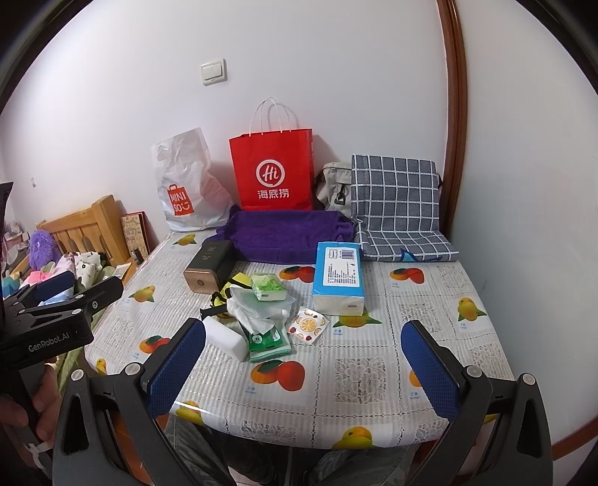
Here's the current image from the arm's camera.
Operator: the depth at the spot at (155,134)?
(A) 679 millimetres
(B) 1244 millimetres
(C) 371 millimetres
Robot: A
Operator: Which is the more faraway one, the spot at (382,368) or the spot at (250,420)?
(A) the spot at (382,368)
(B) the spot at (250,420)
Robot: A
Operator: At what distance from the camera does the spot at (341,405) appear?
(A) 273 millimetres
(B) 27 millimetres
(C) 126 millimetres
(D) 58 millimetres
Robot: A
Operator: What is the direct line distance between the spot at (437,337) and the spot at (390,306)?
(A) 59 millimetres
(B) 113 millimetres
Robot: B
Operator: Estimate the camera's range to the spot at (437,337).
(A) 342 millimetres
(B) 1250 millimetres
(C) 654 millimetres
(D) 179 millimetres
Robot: A
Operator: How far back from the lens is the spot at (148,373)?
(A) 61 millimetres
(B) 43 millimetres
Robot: A
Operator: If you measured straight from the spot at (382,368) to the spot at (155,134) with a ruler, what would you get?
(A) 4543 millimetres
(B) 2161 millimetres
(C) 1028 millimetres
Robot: C
